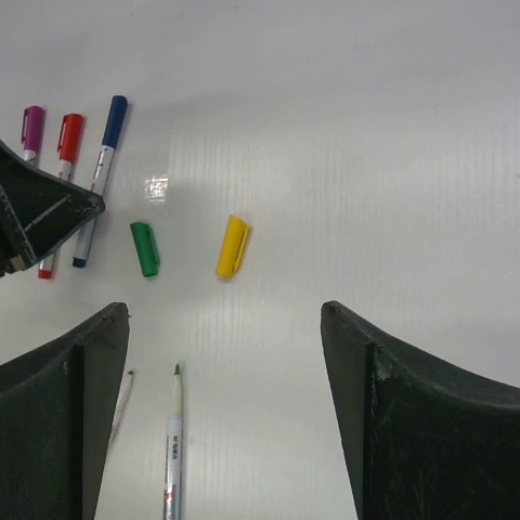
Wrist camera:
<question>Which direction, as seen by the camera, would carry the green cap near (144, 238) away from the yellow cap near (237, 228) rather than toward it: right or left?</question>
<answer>left</answer>
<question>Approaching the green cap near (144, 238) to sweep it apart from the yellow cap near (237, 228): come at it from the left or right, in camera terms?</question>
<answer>right</answer>
